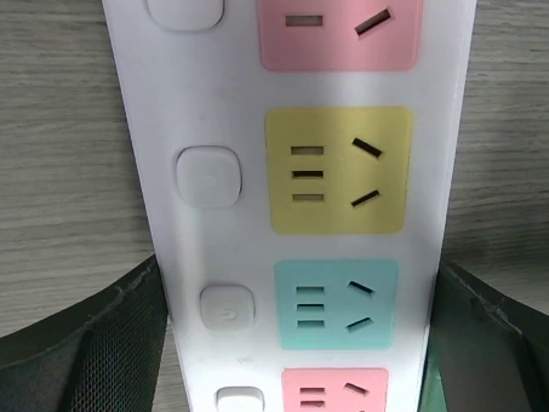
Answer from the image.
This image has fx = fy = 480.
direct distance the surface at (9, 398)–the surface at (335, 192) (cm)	7.7
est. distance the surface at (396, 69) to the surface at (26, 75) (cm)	9.7
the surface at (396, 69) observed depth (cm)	10.2
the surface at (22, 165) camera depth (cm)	14.2
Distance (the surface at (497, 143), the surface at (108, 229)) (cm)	13.7
